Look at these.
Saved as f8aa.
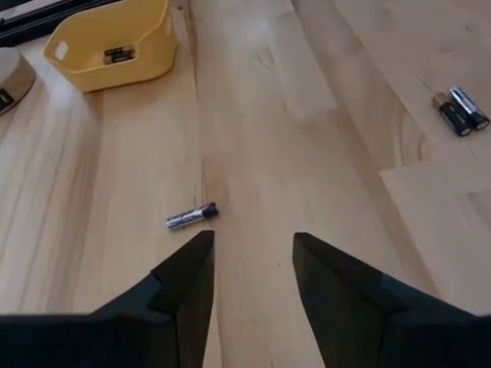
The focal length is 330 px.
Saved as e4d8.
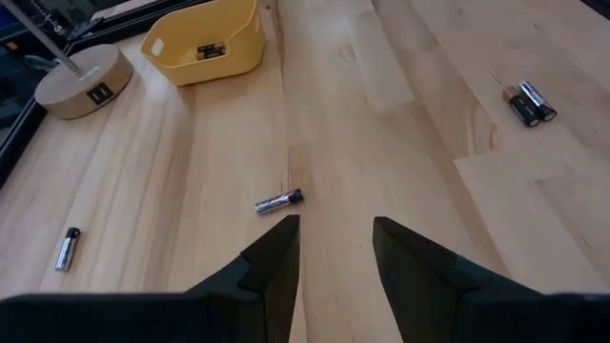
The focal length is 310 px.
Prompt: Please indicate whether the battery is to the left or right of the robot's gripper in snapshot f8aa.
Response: right

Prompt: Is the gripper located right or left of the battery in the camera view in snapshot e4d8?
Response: left

